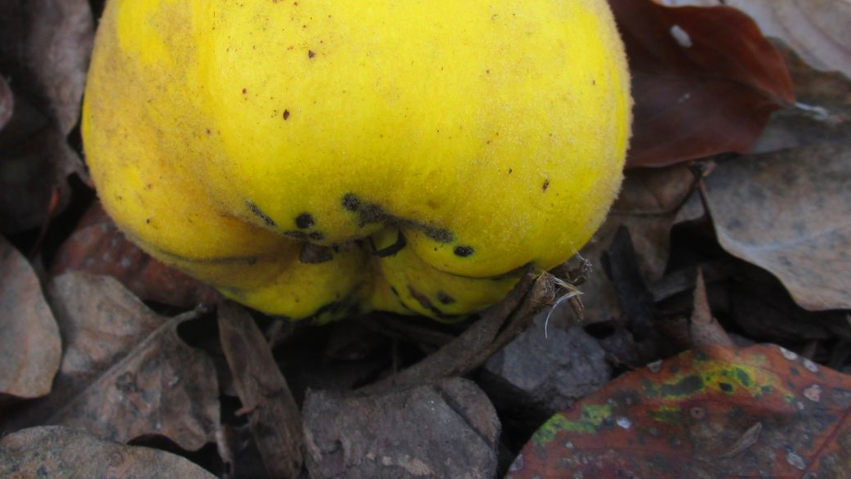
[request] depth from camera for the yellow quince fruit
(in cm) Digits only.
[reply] 15.0
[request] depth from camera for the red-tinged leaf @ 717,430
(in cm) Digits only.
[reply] 16.8
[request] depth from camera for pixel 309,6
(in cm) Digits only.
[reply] 15.3
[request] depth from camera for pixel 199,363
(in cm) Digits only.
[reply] 19.7
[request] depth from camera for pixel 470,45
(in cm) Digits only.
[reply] 15.3
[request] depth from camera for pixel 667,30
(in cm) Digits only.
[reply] 20.6
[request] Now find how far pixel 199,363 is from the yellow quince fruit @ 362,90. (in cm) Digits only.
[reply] 7.4
